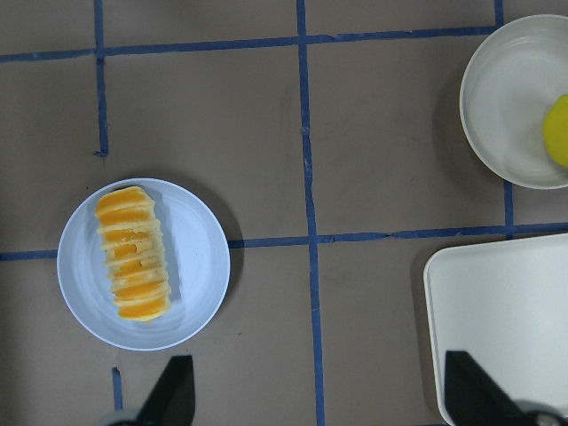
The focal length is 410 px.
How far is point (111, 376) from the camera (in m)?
0.504
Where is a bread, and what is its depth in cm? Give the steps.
Location: (129, 230)
Edge pixels: (120, 189), (148, 319)
Size in the image = √((148 - 120)² + (319 - 189)²) = 133 px
Real size ≈ 15.0 cm
Depth = focal length · real size / size in the image = 410 · 15.0 / 133 = 46.2 cm
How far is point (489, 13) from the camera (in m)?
0.492
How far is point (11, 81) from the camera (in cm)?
49.7
